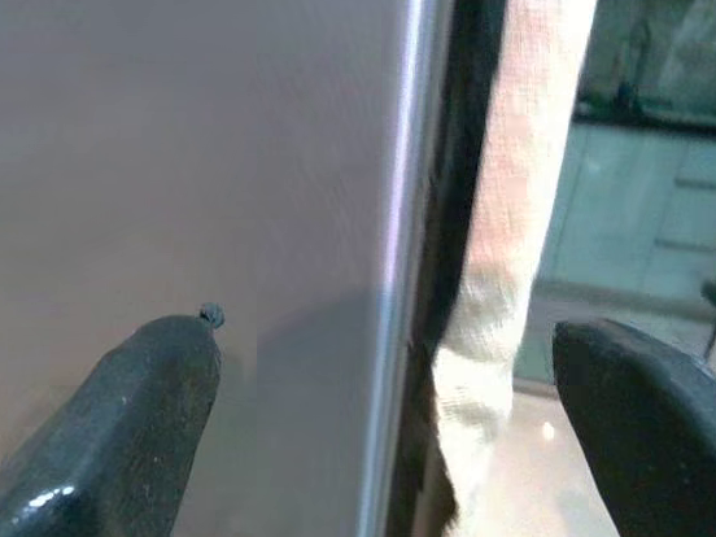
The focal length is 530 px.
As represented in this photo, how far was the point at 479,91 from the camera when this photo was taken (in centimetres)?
13.3

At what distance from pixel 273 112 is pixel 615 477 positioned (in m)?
0.113

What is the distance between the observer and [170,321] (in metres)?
0.088

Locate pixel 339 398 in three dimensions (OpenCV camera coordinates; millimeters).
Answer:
(-7, 45, 182)

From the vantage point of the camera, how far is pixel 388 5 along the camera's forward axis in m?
0.124

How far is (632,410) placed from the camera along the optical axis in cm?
7.6

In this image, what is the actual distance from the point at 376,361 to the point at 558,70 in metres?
0.097

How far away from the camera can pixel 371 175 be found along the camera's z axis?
0.143 m

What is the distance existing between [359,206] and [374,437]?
86 millimetres

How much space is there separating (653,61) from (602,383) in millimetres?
1340

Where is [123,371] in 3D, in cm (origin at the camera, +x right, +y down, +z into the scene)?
(-3.2, 1.4, 7.0)

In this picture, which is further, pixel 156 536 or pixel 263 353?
pixel 263 353

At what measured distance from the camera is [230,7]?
131mm

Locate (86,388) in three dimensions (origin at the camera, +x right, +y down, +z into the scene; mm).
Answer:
(-35, 16, 67)

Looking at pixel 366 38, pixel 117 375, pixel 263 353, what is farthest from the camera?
pixel 263 353

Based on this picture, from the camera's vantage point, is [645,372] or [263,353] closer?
[645,372]

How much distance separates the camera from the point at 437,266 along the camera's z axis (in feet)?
0.515

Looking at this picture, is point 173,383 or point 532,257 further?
point 532,257

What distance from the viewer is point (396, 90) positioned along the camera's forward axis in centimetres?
13.1

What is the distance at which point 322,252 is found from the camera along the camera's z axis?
0.157 meters

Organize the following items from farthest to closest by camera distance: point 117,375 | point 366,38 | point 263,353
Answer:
point 263,353
point 366,38
point 117,375
